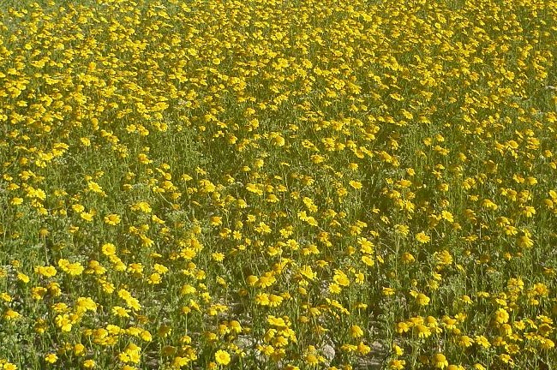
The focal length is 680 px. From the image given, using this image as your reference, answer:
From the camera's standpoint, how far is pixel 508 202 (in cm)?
662

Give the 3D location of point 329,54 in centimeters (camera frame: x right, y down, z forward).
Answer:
(72, -184, 963)

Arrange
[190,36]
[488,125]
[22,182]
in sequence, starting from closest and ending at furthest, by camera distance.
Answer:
[22,182]
[488,125]
[190,36]

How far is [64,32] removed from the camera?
32.9ft

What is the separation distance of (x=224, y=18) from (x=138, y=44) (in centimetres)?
199

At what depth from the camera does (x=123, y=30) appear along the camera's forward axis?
31.7 ft

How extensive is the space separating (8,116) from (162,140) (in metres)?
1.77

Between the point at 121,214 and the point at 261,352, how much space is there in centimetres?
210

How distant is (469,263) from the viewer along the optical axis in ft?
19.2

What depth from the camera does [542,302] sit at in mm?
5359

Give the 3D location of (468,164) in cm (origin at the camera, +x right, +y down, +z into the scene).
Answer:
(206, -23, 742)

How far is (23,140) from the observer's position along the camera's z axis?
7.17m

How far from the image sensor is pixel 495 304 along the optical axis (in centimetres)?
516

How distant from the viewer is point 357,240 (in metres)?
5.81

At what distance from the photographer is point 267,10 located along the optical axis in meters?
11.2

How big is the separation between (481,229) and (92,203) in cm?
356

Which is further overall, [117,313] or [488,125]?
[488,125]

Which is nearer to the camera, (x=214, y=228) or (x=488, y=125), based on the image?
(x=214, y=228)

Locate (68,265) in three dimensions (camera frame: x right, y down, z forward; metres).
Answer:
(-1.53, 0.59, 4.96)

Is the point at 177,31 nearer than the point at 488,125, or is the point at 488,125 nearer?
the point at 488,125

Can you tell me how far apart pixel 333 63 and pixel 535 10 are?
4.95 metres

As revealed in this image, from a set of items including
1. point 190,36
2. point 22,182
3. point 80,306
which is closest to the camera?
point 80,306

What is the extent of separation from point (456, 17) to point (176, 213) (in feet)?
24.3
